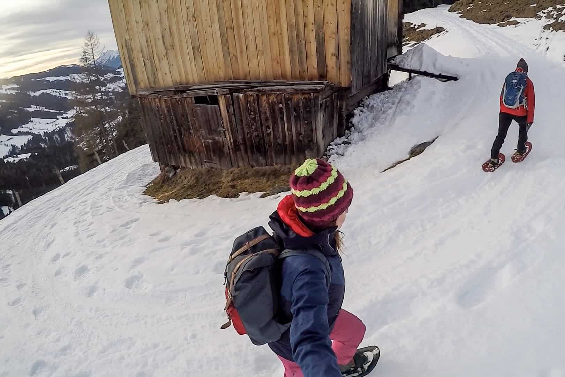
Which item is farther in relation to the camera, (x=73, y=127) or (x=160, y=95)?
(x=73, y=127)

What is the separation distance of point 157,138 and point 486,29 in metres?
17.3

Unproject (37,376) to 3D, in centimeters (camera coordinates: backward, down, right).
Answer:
(-386, 216, -282)

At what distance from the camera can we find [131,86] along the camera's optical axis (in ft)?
34.6

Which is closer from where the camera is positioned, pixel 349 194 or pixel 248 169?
pixel 349 194

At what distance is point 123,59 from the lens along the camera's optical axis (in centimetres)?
1028

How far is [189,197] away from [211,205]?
1315mm

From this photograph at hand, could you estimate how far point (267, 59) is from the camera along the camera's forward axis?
788 cm

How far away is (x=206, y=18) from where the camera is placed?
812cm

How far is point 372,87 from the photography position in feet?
32.7

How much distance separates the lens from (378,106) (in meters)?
9.01

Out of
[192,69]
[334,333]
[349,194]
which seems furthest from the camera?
[192,69]

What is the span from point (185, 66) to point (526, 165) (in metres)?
7.95

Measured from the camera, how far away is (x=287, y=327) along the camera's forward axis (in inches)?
68.6

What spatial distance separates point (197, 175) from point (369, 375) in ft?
25.6

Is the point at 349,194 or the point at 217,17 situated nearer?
the point at 349,194

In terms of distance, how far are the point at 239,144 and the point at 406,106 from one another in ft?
14.2

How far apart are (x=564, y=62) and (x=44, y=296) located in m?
13.1

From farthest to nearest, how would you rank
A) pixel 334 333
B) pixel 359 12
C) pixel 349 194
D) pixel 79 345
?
1. pixel 359 12
2. pixel 79 345
3. pixel 334 333
4. pixel 349 194

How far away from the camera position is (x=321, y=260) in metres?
1.68

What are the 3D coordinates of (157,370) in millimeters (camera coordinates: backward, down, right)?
(-3502, 1893, -1298)

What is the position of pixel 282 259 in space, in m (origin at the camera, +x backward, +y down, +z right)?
(-1.69, 0.36, 0.00)

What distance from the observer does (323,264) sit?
168 cm
